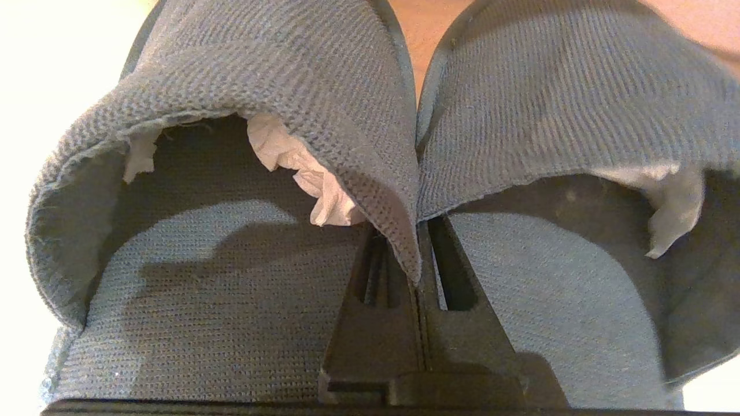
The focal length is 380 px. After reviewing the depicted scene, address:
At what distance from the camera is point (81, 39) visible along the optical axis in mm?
430

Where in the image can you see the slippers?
[277,75]
